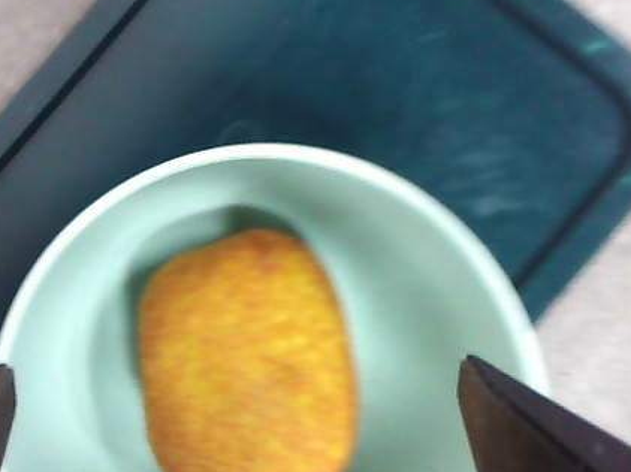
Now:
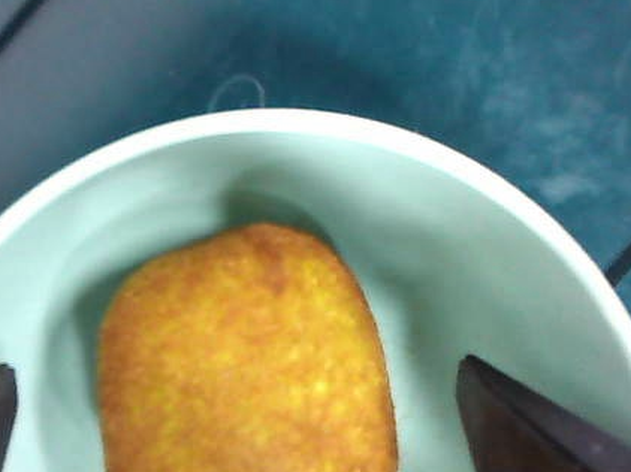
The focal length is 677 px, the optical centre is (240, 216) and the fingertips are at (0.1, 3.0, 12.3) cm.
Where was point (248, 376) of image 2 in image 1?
[247, 331]
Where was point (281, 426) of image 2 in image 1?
[271, 367]
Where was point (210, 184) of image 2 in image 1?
[219, 199]
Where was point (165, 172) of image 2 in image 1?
[186, 190]
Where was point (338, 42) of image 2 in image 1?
[315, 94]
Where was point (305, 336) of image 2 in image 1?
[288, 305]
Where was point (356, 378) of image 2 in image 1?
[325, 335]
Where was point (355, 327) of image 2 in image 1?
[325, 300]
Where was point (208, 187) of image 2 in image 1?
[218, 201]
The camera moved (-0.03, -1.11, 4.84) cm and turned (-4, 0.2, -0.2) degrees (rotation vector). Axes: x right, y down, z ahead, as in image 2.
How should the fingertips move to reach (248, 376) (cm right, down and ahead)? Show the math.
In image 1: (247, 331)
Lens distortion: small
Corrected for the turn = (247, 331) rotated by (4, -0.2, 0.2) degrees = (244, 283)
Disparity in y = 283 - 376 = -93 px
Pixels from centre = 283 - 216 = 67 px
Depth = (focal length · move down - pixels from centre · move ahead) / disparity = (677 · (-1.11) - 67 · 4.84) / (-93) = (-751.47 - 324.28) / (-93) = -1075.75 / (-93) = 11.6 cm
Right of the camera = (x - centre x) · depth / focal length = (248 - 240) · 11.6 / 677 = 0.1 cm
Down from the camera = (y - centre y) · depth / focal length = (376 - 216) · 11.6 / 677 = 2.7 cm
From the fingertips = (right, down, depth) - fingertips = (0.1, 2.7, 11.6) - (0.1, 3.0, 12.3) = (0.0, -0.3, -0.7) cm
Between the fingers? yes
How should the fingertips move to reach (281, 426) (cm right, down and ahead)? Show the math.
In image 1: (271, 367)
Lens distortion: small
Corrected for the turn = (271, 367) rotated by (4, -0.2, 0.2) degrees = (268, 318)
Disparity in y = 318 - 426 = -108 px
Pixels from centre = 318 - 216 = 102 px
Depth = (focal length · move down - pixels from centre · move ahead) / disparity = (677 · (-1.11) - 102 · 4.84) / (-108) = (-751.47 - 493.68) / (-108) = -1245.15 / (-108) = 11.5 cm
Right of the camera = (x - centre x) · depth / focal length = (281 - 240) · 11.5 / 677 = 0.7 cm
Down from the camera = (y - centre y) · depth / focal length = (426 - 216) · 11.5 / 677 = 3.6 cm
From the fingertips = (right, down, depth) - fingertips = (0.7, 3.6, 11.5) - (0.1, 3.0, 12.3) = (0.6, 0.6, -0.8) cm
Between the fingers? yes
